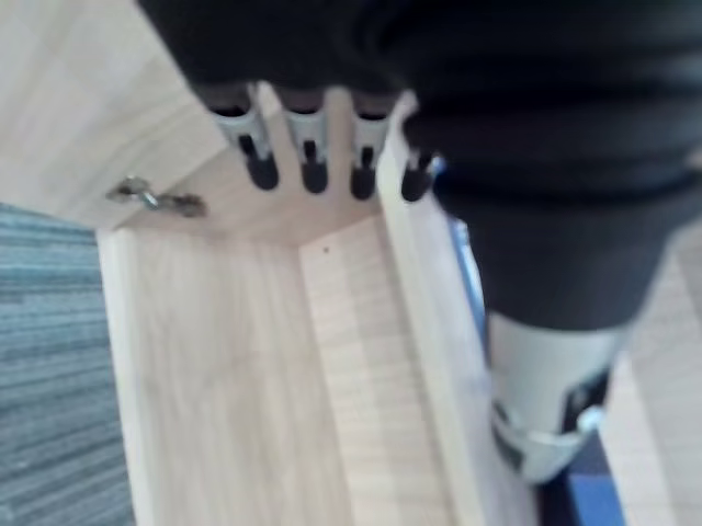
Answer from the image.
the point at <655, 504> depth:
45.7 centimetres
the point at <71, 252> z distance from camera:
45.6 centimetres
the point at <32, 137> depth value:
28.6 centimetres
